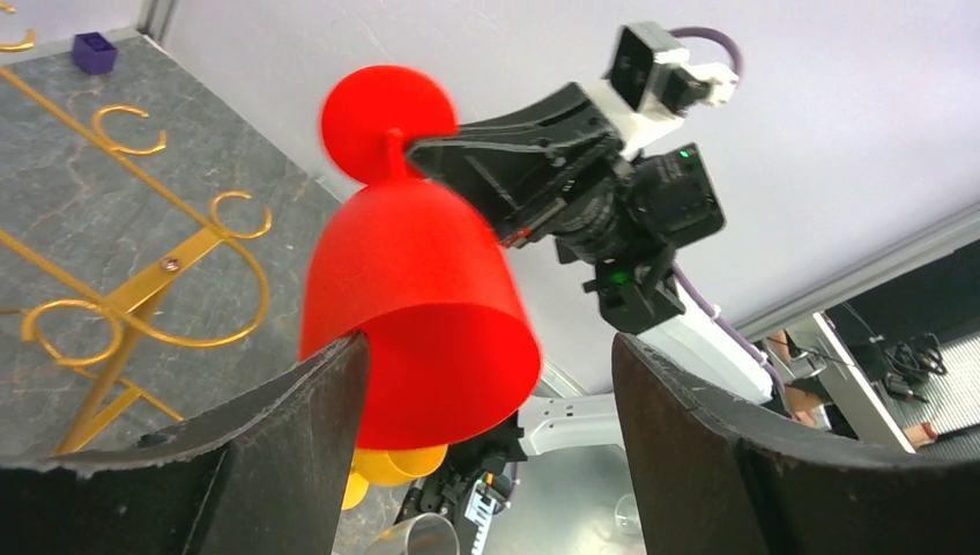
Query: In this image, how far are the gripper's fingertips from the yellow bowl at (390, 468), in inches? Tell me briefly.
Result: 15.4 inches, roughly.
